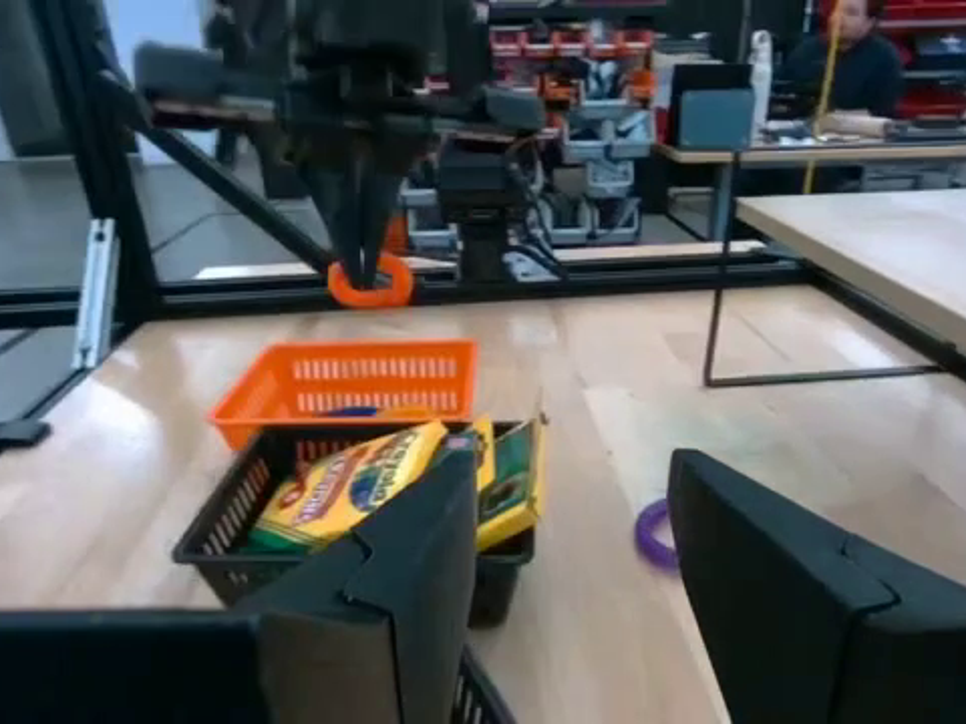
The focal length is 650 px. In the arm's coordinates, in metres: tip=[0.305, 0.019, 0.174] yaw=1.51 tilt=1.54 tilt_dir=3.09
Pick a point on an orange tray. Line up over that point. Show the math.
Orange tray: at (345, 383)
Spot straight below the gripper: below the picture
Error right in the picture ≈ -0.138 m
Error up in the picture ≈ 0.340 m
Picture right, in the arm's axes = (cos(yaw), sin(yaw)) = (cos(1.51), sin(1.51)) = (0.061, 0.998)
Picture up, in the arm's axes = (-sin(yaw), cos(yaw)) = (-0.998, 0.061)
Move = error right × picture right + error up × picture up = -0.138 × (0.061, 0.998) + 0.340 × (-0.998, 0.061) = (-0.348, -0.117) m
Goal = tip + move = (0.305, 0.019) + (-0.348, -0.117) = (-0.043, -0.098) m
Distance to move = √((-0.348)² + (-0.117)²) = 0.367 m
Already lined up (within 0.02 m)? 0.367 ≥ 0.02, so no
